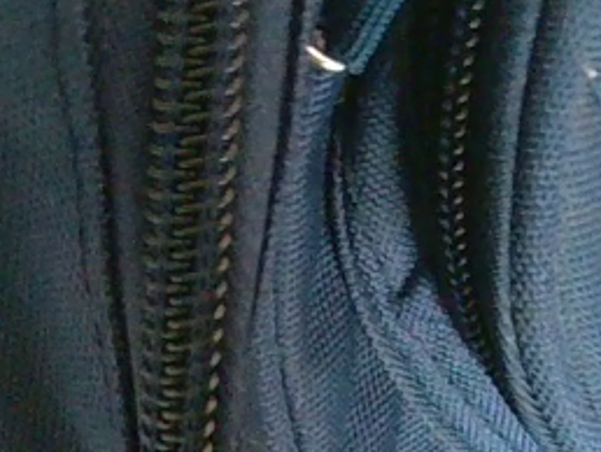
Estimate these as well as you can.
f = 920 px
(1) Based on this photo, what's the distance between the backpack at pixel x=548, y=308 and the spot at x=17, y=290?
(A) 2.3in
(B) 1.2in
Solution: A
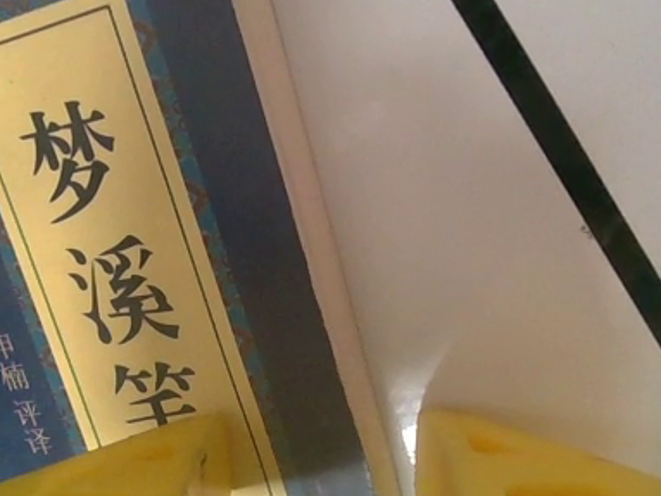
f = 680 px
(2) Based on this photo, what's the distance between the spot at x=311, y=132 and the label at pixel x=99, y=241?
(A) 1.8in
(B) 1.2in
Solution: B
